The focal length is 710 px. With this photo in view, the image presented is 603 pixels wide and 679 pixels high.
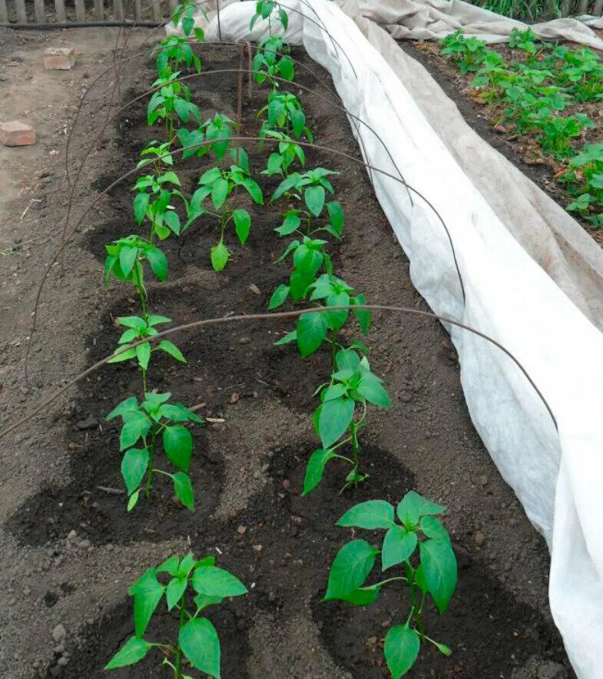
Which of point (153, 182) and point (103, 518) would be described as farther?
point (153, 182)

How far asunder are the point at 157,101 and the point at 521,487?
252 centimetres

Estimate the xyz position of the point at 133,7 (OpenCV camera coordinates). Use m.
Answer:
(-1.52, -3.01, 6.46)

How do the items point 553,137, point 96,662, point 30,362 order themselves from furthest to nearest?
point 553,137 > point 30,362 > point 96,662

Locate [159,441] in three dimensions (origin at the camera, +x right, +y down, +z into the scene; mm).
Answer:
(-465, 333, 2336)

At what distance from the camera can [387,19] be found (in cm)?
564

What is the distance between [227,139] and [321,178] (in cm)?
41

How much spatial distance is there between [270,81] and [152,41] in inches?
65.5

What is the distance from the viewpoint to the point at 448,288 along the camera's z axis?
267cm

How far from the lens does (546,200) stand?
3.38 meters

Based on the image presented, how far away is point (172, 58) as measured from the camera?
512 cm

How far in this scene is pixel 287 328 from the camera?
277 cm

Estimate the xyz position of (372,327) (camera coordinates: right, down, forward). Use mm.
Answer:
(278, -46, 2779)

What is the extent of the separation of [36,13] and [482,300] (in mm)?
5434

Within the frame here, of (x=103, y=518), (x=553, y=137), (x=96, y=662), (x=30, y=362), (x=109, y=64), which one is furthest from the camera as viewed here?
(x=109, y=64)

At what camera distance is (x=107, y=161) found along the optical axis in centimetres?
377

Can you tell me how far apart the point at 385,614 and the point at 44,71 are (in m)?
4.79

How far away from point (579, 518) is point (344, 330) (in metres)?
1.38

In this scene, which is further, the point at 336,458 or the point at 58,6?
the point at 58,6

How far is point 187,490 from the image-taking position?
6.25ft

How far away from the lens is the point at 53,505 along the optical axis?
2.06 m

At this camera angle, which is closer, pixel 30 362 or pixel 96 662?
pixel 96 662

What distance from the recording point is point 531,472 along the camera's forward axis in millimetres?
2014
